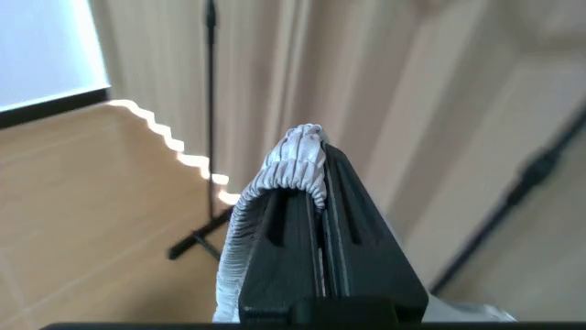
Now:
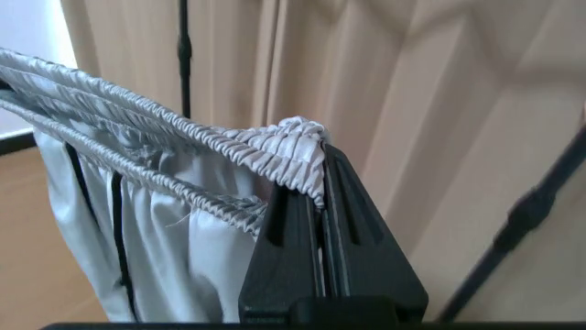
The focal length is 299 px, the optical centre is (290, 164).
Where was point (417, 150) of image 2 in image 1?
[433, 119]
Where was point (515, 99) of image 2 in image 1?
[532, 69]
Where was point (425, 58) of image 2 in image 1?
[446, 28]
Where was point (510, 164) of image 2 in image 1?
[522, 132]
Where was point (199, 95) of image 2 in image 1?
[221, 64]
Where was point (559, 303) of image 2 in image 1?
[558, 263]
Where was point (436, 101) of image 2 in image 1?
[454, 71]
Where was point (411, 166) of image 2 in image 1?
[426, 134]
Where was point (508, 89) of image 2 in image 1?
[526, 59]
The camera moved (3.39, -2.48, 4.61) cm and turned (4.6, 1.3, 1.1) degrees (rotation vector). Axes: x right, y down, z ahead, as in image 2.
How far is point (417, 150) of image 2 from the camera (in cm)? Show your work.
Match in image 1: (433, 119)
Lens distortion: small
With the camera's turn undone = (433, 119) rotated by (-4.6, -1.3, -1.1) degrees = (423, 141)
Shift in y = 141 - 150 = -9 px, too small to triangulate
Depth: about 65.2 cm
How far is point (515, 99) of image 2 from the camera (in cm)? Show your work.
Match in image 1: (532, 69)
Lens distortion: small
With the camera's turn undone = (532, 69) rotated by (-4.6, -1.3, -1.1) degrees = (514, 92)
Shift in y = 92 - 99 = -7 px, too small to triangulate
Depth: about 50.8 cm
